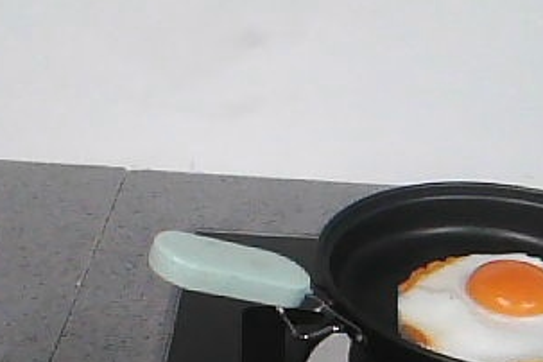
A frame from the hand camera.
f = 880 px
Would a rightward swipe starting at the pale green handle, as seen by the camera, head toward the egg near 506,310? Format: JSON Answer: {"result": "yes"}
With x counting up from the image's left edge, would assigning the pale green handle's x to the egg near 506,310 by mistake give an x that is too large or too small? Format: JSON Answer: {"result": "too small"}
